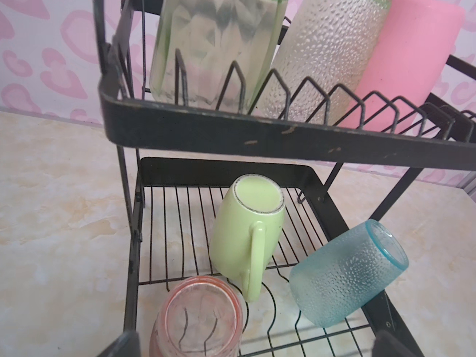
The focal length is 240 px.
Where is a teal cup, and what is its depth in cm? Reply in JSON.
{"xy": [348, 271], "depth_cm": 25.2}
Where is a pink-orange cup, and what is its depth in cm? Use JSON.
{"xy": [196, 339], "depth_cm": 17.3}
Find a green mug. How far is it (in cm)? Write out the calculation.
Pixel: (245, 234)
Edge pixels: (213, 223), (276, 246)
Span in pixels = sqrt((276 - 213)^2 + (246 - 223)^2) = 67 px
Actual span ≈ 7.4 cm
Depth = focal length * actual span / span in pixels = 240 * 7.4 / 67 = 26.5 cm
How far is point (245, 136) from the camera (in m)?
0.107
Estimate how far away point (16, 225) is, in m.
0.304
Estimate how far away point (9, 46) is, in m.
0.400
